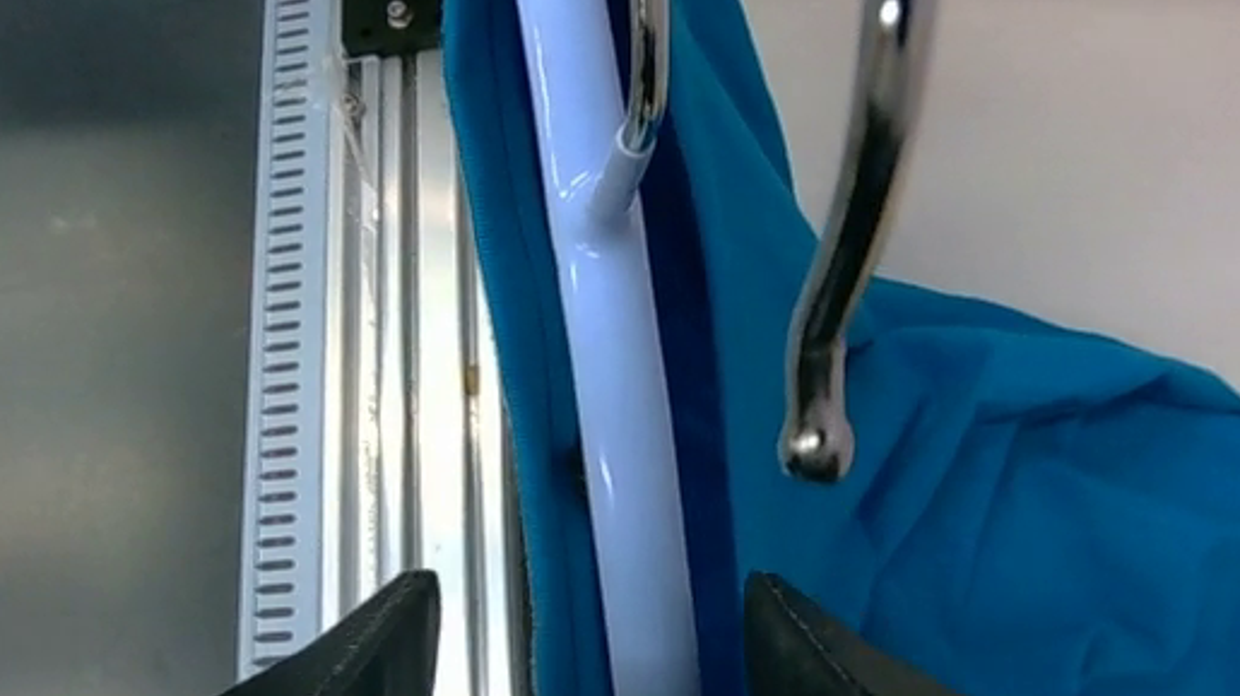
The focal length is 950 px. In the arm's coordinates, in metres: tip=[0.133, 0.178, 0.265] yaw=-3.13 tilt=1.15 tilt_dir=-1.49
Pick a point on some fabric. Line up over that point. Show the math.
Fabric: at (1067, 528)
Spot straight below the gripper: (689, 681)
Offset right in the picture: about 0.148 m
Offset up in the picture: about 0.052 m
Picture right, in the arm's axes = (cos(yaw), sin(yaw)) = (cos(-3.13), sin(-3.13)) = (-1.000, -0.012)
Picture up, in the arm's axes = (-sin(yaw), cos(yaw)) = (0.012, -1.000)
Move = offset right * picture right + offset up * picture up = 0.148 * (-1.000, -0.012) + 0.052 * (0.012, -1.000) = (-0.147, -0.054) m
Target = tip + move = (0.133, 0.178) + (-0.147, -0.054) = (-0.014, 0.124) m
Length of the move = sqrt((-0.147)^2 + (-0.054)^2) = 0.157 m
Lined up already (within 0.02 m)? 0.157 >= 0.02, so no
